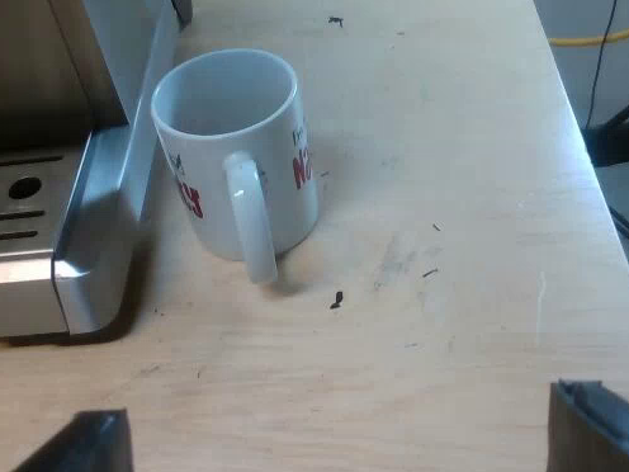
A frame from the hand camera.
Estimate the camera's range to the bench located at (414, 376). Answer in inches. 15.6 in
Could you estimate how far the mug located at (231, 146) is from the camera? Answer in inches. 15.9 in
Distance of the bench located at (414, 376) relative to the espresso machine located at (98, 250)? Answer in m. 0.180 m
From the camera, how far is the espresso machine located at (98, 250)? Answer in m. 0.416 m
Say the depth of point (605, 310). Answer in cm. 41.0 cm
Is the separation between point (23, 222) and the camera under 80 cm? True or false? true
